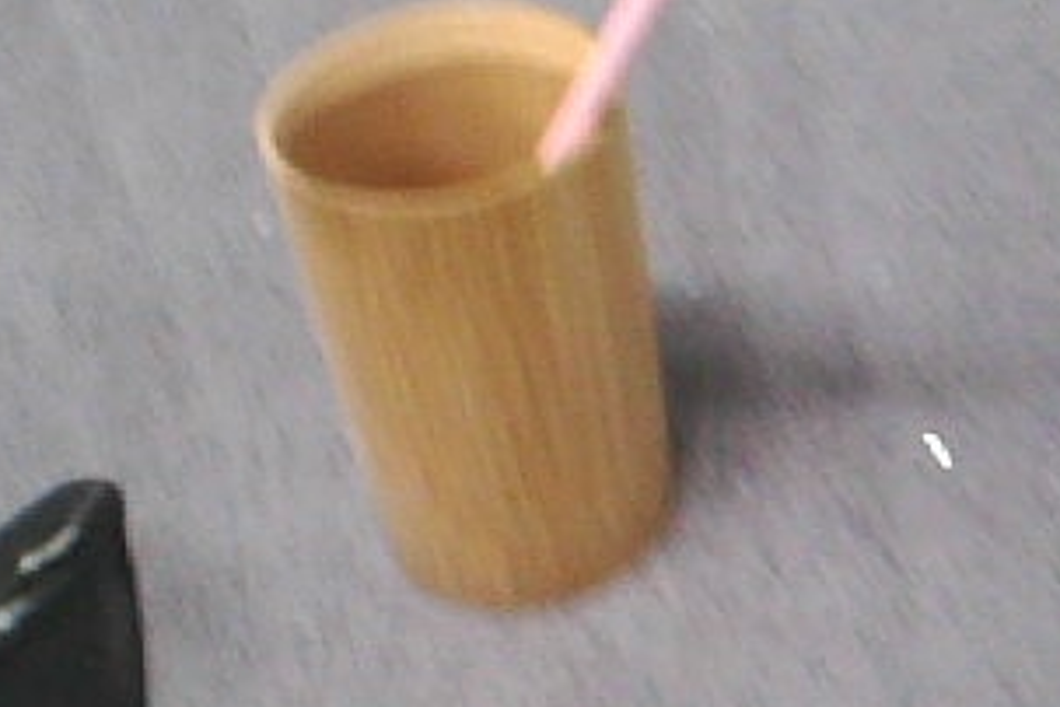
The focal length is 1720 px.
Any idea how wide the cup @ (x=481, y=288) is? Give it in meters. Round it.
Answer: 0.08 m.
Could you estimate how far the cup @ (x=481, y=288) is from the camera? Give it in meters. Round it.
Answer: 0.37 m.
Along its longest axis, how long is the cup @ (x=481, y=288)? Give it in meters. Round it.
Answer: 0.15 m.
